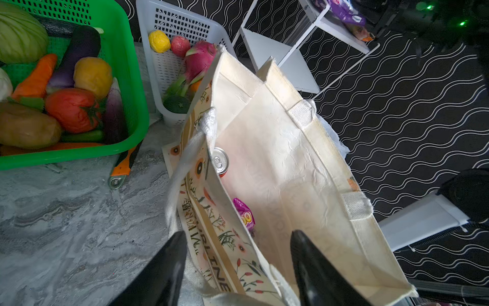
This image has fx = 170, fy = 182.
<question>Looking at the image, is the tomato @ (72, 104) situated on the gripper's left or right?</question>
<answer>left</answer>
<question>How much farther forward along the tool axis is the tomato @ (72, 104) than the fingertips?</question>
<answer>22.4 cm</answer>
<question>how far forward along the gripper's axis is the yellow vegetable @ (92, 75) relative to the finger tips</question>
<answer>29.1 cm</answer>
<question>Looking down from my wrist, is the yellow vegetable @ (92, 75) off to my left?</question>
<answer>yes</answer>
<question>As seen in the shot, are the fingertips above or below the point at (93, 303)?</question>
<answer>above</answer>
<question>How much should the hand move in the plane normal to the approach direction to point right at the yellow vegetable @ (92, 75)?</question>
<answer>28.0 cm to the left; 4.8 cm up</answer>
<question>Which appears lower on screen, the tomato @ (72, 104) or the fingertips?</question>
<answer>the fingertips</answer>
